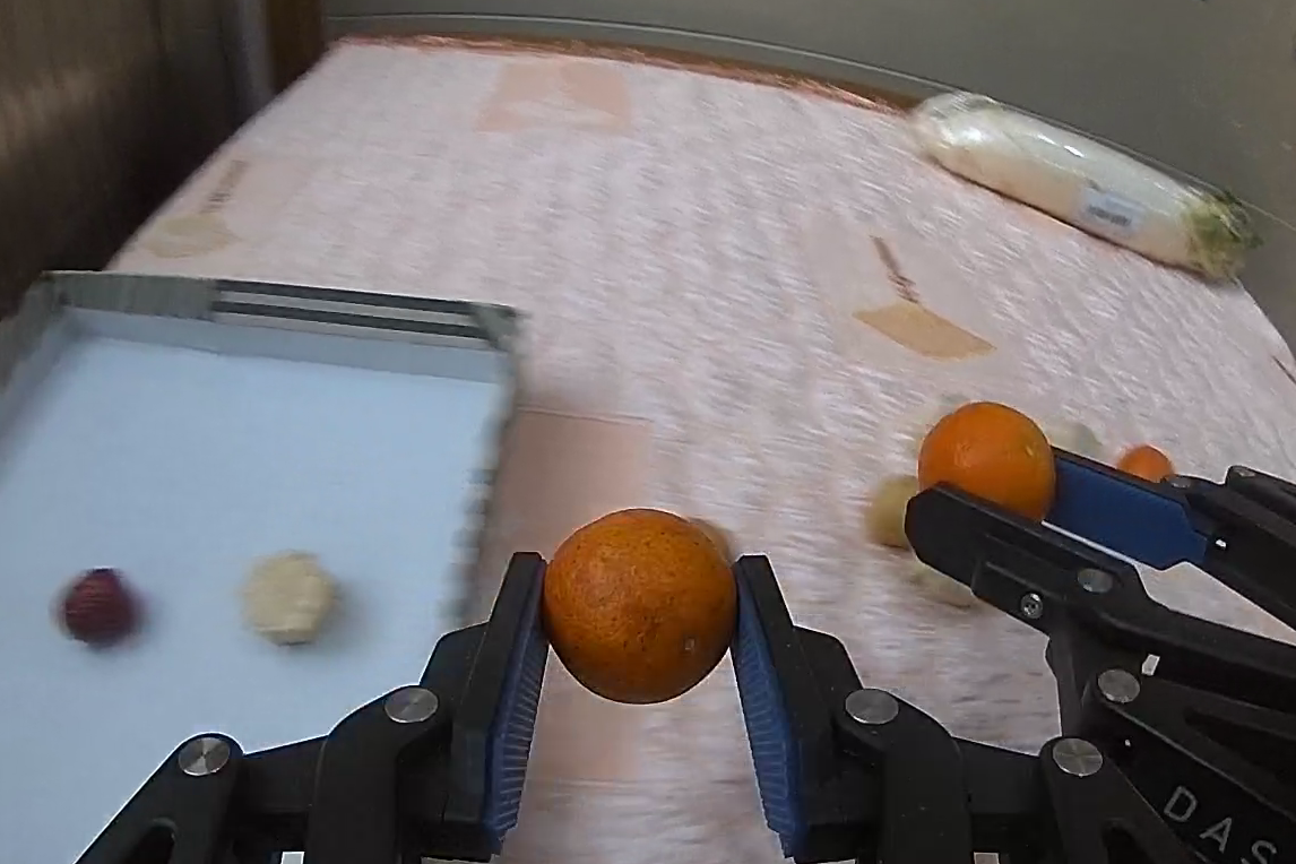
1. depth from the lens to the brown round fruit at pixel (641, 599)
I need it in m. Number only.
0.101
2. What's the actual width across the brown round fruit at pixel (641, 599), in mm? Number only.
30
